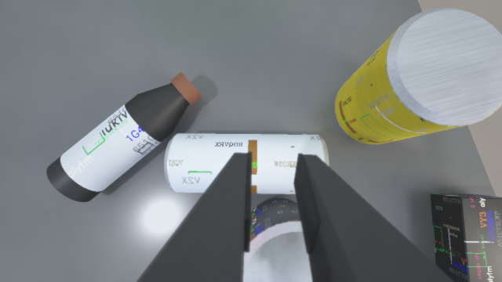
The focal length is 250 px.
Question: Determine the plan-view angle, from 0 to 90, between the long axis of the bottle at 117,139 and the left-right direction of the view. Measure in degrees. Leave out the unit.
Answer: 40

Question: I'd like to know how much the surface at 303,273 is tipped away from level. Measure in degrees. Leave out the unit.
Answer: 0

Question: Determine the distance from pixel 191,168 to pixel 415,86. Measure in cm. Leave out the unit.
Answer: 16

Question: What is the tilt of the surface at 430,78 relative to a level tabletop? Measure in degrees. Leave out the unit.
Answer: 0

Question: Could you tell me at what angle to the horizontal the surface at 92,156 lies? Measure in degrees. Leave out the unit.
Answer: 10

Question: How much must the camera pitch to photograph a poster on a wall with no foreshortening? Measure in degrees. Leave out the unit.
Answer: 83

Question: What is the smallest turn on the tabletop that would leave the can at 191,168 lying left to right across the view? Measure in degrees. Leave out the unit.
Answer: 1

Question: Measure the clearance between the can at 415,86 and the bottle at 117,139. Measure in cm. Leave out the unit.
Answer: 13

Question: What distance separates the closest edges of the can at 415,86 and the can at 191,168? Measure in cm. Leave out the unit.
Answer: 3

